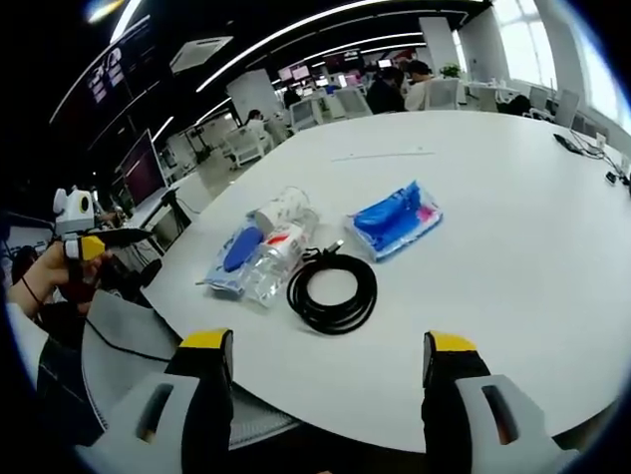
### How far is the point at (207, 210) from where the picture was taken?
68.8 cm from the camera.

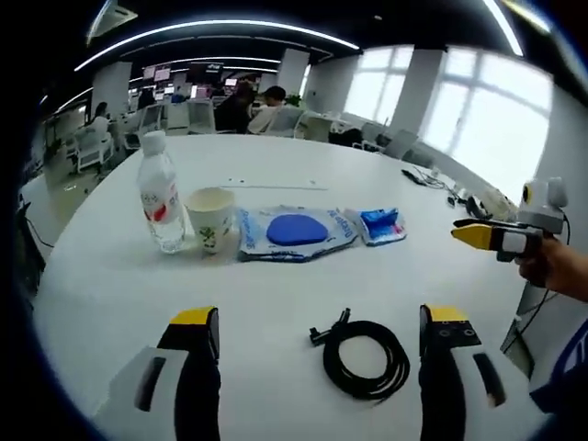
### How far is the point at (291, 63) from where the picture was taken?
407.2 cm from the camera.

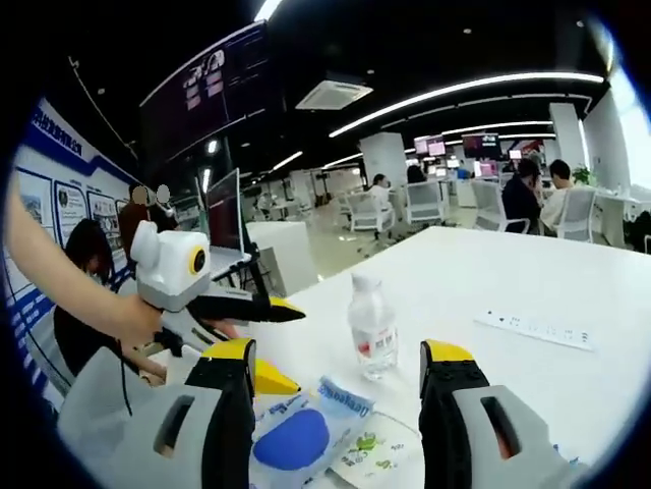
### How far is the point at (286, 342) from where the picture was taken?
40.6 cm from the camera.

